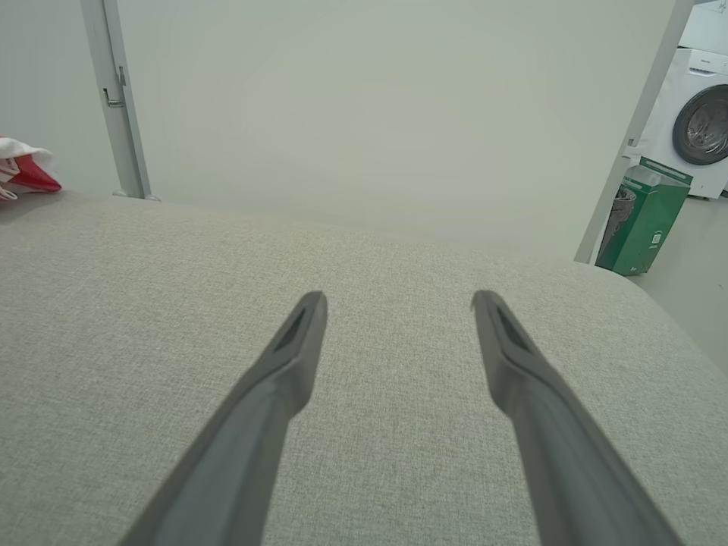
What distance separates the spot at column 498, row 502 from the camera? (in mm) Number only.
199
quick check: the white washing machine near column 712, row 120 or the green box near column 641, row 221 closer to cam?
green box
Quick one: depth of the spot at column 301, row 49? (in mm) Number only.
632
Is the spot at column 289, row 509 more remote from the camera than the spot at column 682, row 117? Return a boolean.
False
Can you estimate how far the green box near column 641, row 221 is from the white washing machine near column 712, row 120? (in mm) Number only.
1852
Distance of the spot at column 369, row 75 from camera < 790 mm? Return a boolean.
True
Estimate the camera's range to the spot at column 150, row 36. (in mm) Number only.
662
